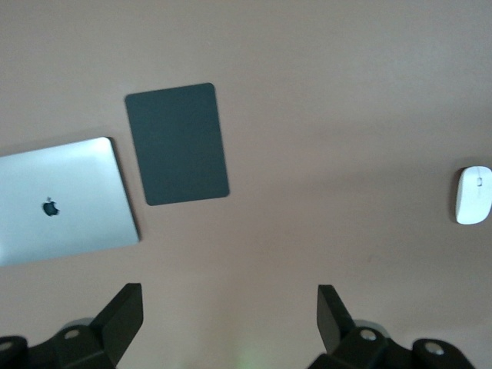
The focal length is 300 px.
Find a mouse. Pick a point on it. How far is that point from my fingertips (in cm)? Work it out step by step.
Where the fingertips would meet: at (229, 300), depth: about 16.4 cm
Mouse: at (473, 195), depth: about 54.0 cm
Forward = object depth - fingertip depth = 54.0 - 16.4 = 37.6 cm
Right of the fingertips: about 42.1 cm
Down from the fingertips: about -4.8 cm
Straight-line distance = sqrt(forward^2 + right^2 + down^2) = sqrt(37.6^2 + 42.1^2 + (-4.8)^2) = 56.6 cm
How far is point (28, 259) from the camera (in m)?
0.599
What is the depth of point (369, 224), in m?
0.580
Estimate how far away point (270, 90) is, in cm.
52.2
